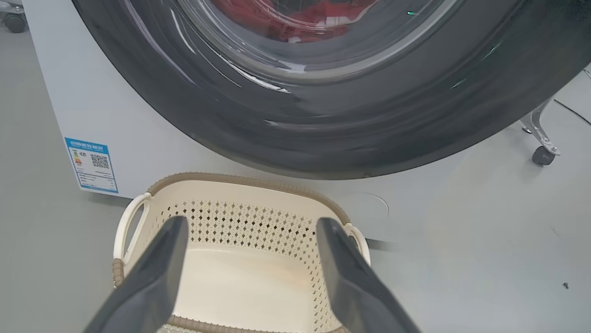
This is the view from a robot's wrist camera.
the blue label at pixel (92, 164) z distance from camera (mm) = 446
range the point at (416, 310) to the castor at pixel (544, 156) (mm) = 725
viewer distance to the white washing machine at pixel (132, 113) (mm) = 396
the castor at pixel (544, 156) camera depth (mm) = 996
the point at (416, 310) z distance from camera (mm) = 556
